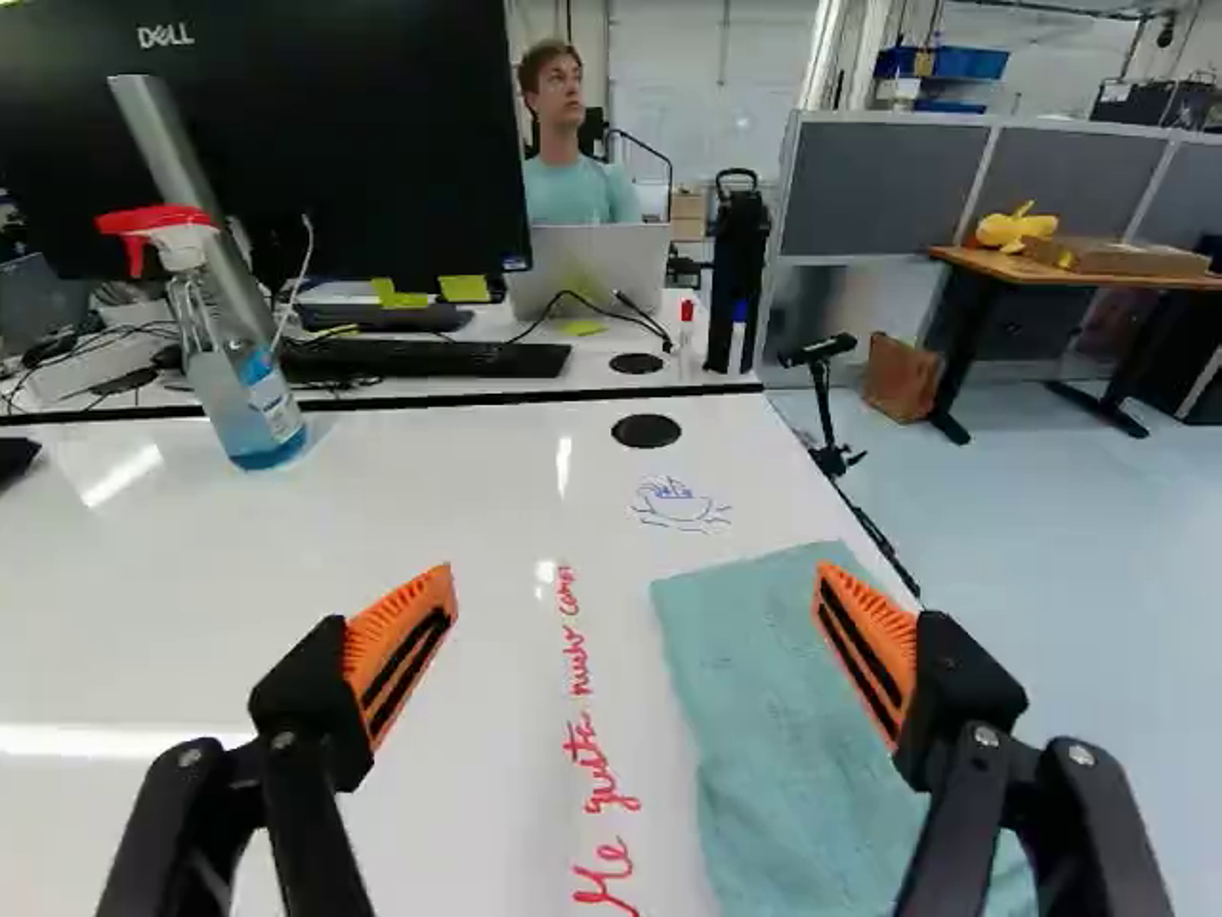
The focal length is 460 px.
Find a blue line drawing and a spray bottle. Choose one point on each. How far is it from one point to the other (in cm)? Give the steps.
Blue line drawing: pixel (669, 505), depth ~ 46.7 cm
Spray bottle: pixel (235, 377), depth ~ 46.7 cm
Gap in the image plane ~ 46.7 cm
Depth gap = 46.7 - 46.7 = 0.0 cm
Straight-line distance = sqrt(gap in the image plane**2 + depth gap**2) = sqrt(46.7**2 + 0.0**2) = 46.7 cm
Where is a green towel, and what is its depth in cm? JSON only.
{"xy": [808, 810], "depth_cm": 23.4}
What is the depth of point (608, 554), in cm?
41.0
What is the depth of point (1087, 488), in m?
1.734
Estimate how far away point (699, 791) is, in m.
0.251
